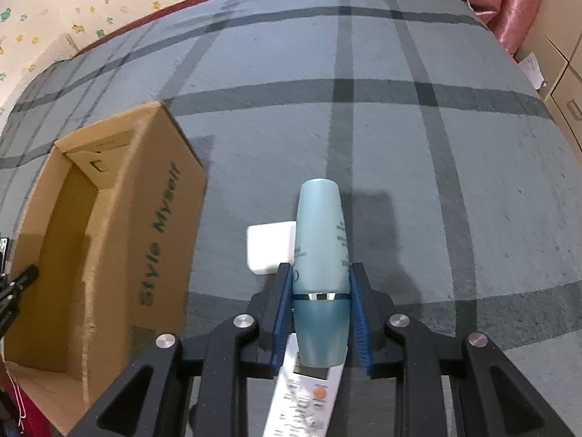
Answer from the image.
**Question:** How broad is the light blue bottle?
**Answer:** 2.5 cm

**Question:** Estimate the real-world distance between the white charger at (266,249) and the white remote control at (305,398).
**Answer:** 13.1 cm

